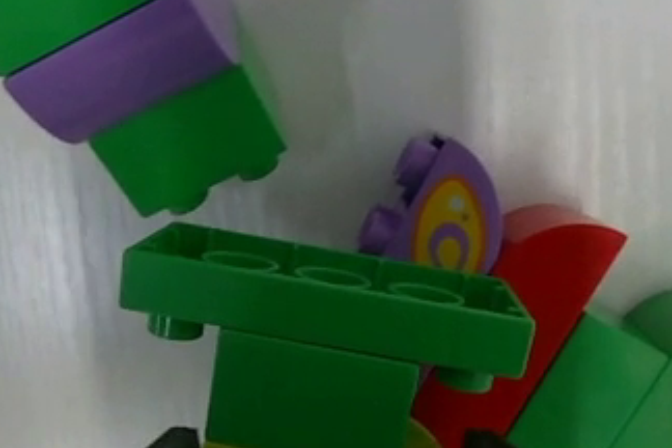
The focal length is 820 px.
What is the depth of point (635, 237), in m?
0.181
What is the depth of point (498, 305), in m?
0.134
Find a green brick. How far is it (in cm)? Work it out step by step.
Pixel: (289, 399)
Endpoints: (212, 384), (406, 420)
Size in pixels = sqrt((406 - 212)^2 + (420 - 384)^2) = 197 px
Physical size ≈ 3.1 cm
Depth = focal length * physical size / size in pixels = 820 * 3.1 / 197 = 12.9 cm
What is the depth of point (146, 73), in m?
0.127
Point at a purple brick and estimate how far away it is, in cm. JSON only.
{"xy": [169, 46], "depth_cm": 12.4}
